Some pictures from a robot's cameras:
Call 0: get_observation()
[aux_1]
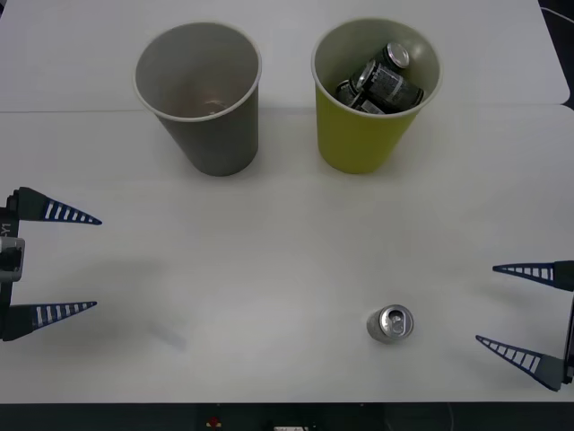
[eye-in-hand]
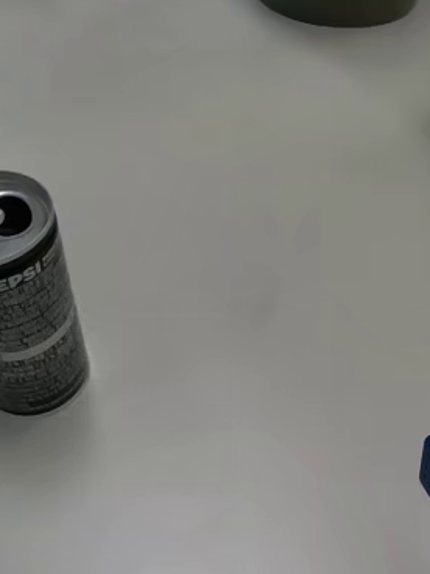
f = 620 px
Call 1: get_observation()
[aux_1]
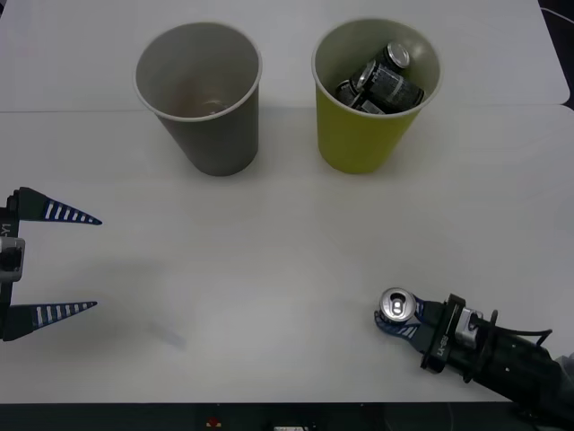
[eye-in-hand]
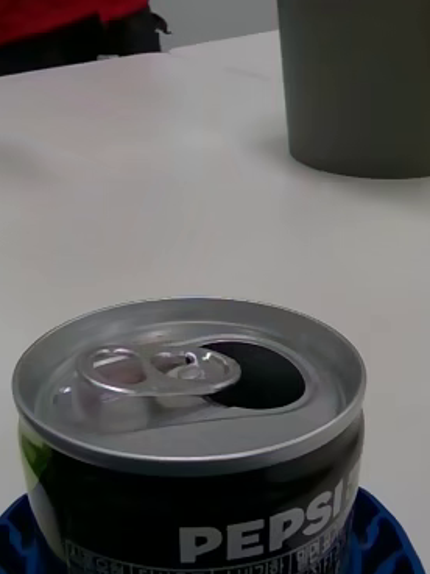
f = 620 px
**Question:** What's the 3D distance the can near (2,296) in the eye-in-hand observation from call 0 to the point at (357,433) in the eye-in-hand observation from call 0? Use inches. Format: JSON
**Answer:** {"value_in": 6.6}

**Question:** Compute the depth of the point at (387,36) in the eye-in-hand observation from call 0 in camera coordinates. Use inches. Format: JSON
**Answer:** {"value_in": 21.1}

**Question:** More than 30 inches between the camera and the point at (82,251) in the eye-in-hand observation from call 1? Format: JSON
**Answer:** {"value": false}

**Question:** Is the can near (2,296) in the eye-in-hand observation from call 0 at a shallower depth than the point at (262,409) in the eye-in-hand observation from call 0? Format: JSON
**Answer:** {"value": true}

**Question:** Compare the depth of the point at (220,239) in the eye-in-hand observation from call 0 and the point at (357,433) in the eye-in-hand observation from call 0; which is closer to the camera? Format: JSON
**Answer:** {"value": "point at (357,433) in the eye-in-hand observation from call 0"}

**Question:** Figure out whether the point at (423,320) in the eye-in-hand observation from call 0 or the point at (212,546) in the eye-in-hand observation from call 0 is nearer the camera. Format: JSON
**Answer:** {"value": "point at (212,546) in the eye-in-hand observation from call 0"}

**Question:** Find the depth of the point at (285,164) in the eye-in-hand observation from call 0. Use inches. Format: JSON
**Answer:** {"value_in": 16.2}

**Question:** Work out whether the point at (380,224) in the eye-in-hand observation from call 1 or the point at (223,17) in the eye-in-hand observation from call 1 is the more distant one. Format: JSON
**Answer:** {"value": "point at (223,17) in the eye-in-hand observation from call 1"}

